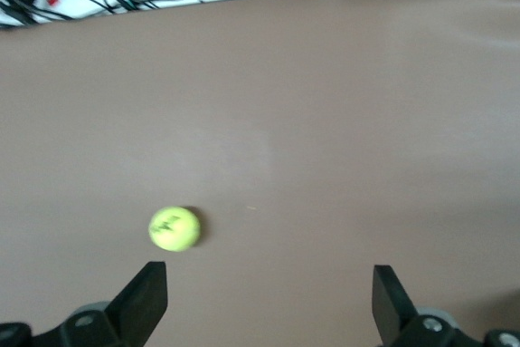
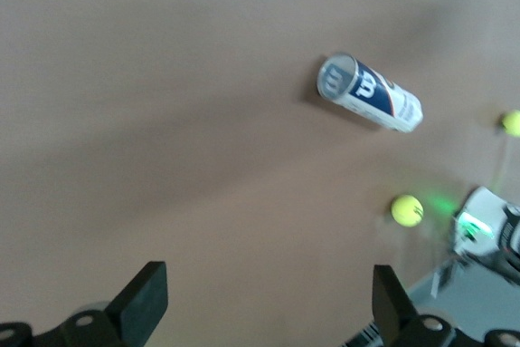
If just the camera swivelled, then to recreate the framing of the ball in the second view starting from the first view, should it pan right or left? Left.
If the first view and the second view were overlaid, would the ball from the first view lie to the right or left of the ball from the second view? Left.
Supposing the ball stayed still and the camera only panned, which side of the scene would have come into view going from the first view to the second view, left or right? Left.
